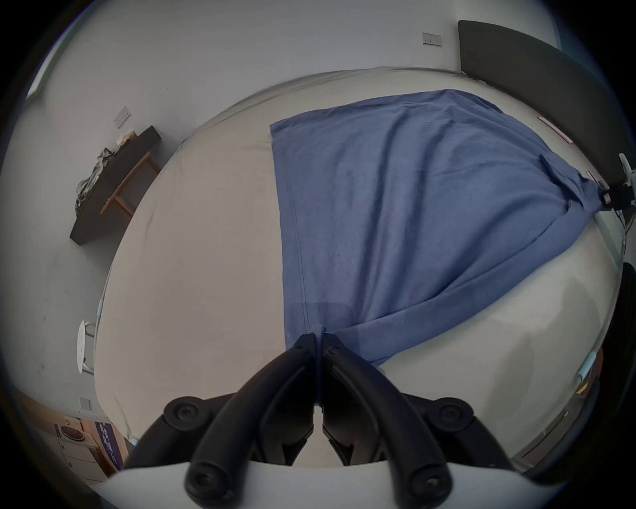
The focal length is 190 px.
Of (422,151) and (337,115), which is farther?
(337,115)

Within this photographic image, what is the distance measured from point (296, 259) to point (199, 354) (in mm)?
145

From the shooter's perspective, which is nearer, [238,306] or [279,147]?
[238,306]

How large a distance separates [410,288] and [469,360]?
0.08 m

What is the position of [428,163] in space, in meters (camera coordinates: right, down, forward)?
(0.140, -0.118, 0.195)

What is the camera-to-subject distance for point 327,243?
0.17 meters

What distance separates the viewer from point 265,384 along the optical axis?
60mm

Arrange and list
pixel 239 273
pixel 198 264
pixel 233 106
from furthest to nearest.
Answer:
1. pixel 233 106
2. pixel 198 264
3. pixel 239 273

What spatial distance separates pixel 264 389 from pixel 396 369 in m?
0.11

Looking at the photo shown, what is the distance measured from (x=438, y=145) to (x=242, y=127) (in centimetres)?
55.5

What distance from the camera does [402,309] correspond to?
13.0 centimetres

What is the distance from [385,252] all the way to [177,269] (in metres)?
0.27

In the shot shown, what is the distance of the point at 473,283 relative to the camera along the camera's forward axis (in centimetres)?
11.9

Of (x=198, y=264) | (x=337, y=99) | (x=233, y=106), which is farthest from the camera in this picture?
(x=233, y=106)

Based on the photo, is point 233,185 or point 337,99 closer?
point 233,185

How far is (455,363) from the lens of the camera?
4.16 inches

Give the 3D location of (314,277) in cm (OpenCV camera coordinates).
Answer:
(-0.4, 1.9, 16.1)

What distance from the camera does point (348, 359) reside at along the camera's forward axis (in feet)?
0.26

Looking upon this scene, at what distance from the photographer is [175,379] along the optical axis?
143 millimetres

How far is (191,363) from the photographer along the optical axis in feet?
0.49

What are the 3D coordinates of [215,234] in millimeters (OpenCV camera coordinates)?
(-141, -29, 233)

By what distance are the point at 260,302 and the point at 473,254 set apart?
20.1cm

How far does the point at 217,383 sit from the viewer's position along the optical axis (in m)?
0.14
